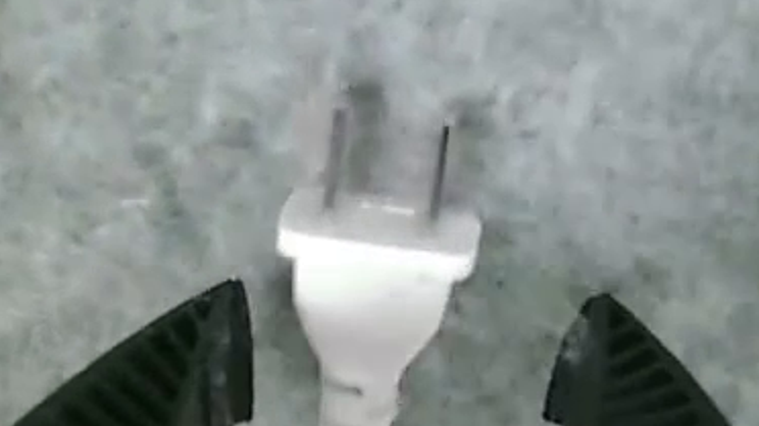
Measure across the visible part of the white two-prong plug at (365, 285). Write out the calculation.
True span ~ 2.6 cm
Edge pixels: (278, 243), (440, 321)
Apparent span = sqrt((440 - 278)**2 + (321 - 243)**2) = 180 px
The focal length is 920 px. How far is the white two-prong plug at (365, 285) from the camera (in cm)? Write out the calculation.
Distance from the camera = focal length * true span / apparent span = 920 * 2.6 / 180 = 13.3 cm
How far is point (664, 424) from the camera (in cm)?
10.2
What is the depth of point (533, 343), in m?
0.142
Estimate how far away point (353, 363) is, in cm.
13.5
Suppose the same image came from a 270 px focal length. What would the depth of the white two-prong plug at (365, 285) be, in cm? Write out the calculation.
Distance from the camera = focal length * true span / apparent span = 270 * 2.6 / 180 = 3.9 cm
